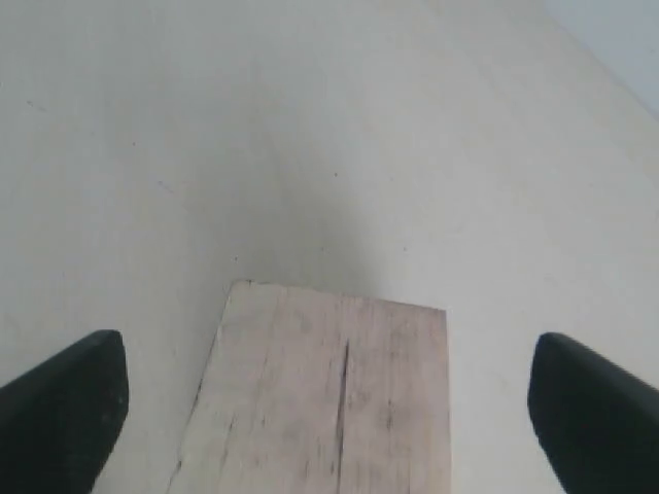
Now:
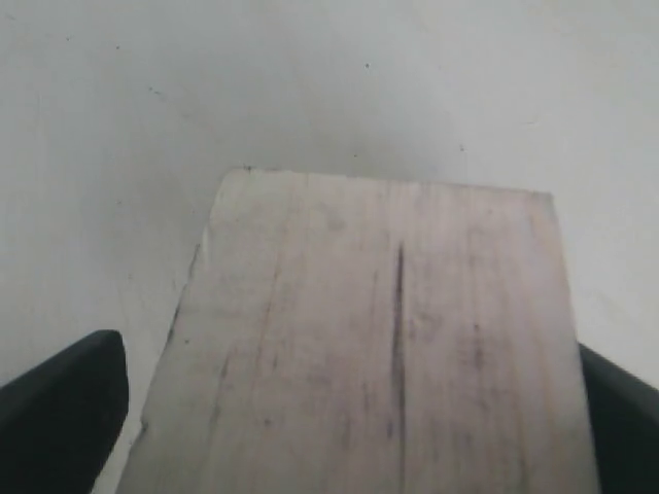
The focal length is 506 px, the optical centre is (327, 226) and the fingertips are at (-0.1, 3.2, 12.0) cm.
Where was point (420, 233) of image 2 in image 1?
[360, 334]
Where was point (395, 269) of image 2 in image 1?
[343, 359]
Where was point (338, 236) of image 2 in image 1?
[307, 334]
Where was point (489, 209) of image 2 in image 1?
[406, 319]
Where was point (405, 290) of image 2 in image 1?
[348, 375]
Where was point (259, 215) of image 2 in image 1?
[256, 317]
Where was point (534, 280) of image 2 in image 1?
[429, 371]
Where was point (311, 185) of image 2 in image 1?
[291, 297]
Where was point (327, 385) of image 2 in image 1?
[295, 438]
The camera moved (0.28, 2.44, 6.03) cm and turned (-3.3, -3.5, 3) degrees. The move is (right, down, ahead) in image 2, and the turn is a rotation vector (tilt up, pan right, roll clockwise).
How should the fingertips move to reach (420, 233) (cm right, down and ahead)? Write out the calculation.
Same point in image 1: (360, 334)
Lens distortion: small
Corrected for the turn = (360, 334) rotated by (3.3, 3.5, -3) degrees = (396, 302)
Parallax in y = 302 - 233 = 69 px
Pixels from centre = 302 - 226 = 76 px
Depth = (focal length * move down - pixels from centre * move ahead) / parallax = (506 * 2.44 - 76 * 6.03) / 69 = (1234.64 - 458.28) / 69 = 776.36 / 69 = 11.3 cm
Right of the camera = (x - centre x) * depth / focal length = (420 - 327) * 11.3 / 506 = 2.1 cm
Down from the camera = (y - centre y) * depth / focal length = (233 - 226) * 11.3 / 506 = 0.2 cm
Offset = (right, down, depth) - fingertips = (2.1, 0.2, 11.3) - (-0.1, 3.2, 12.0) = (2.2, -3.0, -0.7) cm
Between the fingers? no
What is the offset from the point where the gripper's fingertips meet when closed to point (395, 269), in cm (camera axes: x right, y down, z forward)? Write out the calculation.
Same point in image 1: (343, 359)
Lens distortion: small
Corrected for the turn = (343, 359) rotated by (3.3, 3.5, -3) degrees = (380, 327)
Parallax in y = 327 - 269 = 58 px
Pixels from centre = 327 - 226 = 101 px
Depth = (focal length * move down - pixels from centre * move ahead) / parallax = (506 * 2.44 - 101 * 6.03) / 58 = (1234.64 - 609.03) / 58 = 625.61 / 58 = 10.8 cm
Right of the camera = (x - centre x) * depth / focal length = (395 - 327) * 10.8 / 506 = 1.5 cm
Down from the camera = (y - centre y) * depth / focal length = (269 - 226) * 10.8 / 506 = 0.9 cm
Offset = (right, down, depth) - fingertips = (1.5, 0.9, 10.8) - (-0.1, 3.2, 12.0) = (1.6, -2.3, -1.2) cm
Between the fingers? no
